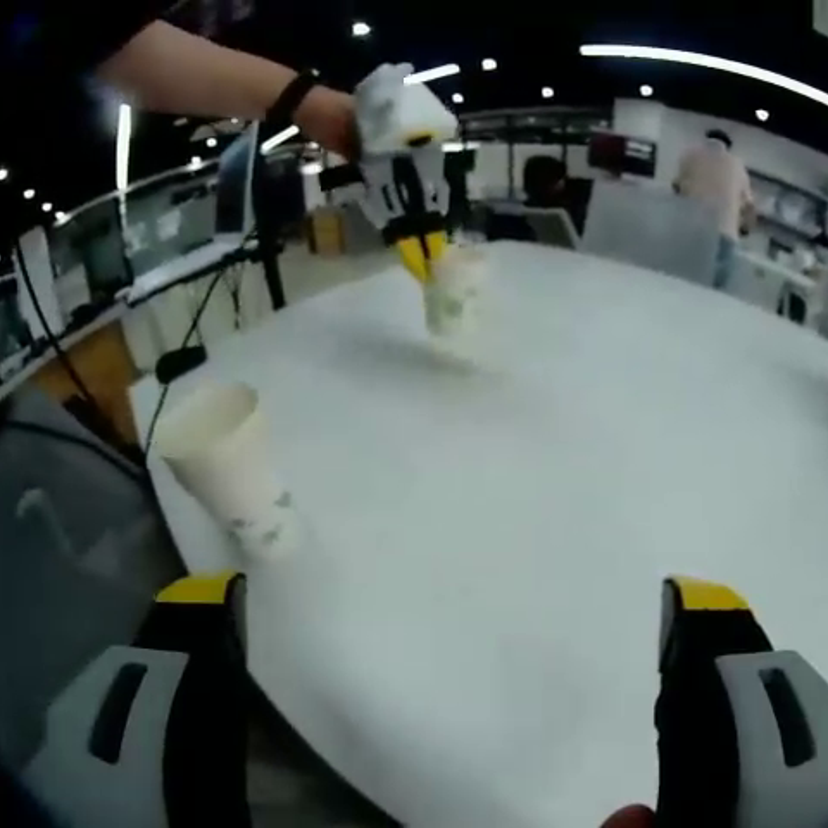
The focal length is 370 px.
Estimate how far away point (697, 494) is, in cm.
25.0
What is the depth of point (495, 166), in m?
4.433
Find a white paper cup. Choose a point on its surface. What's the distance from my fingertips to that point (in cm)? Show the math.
Where the fingertips would meet: pixel (479, 568), depth ≈ 12.8 cm
White paper cup: pixel (452, 294), depth ≈ 31.8 cm
Forward = object depth - fingertip depth = 31.8 - 12.8 = 19.0 cm
Right of the fingertips ≈ -0.8 cm
Down from the fingertips ≈ -16.9 cm
Distance = √(forward² + right² + down²) = √(19.0² + (-0.8)² + (-16.9)²) = 25.4 cm
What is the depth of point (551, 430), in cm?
32.6
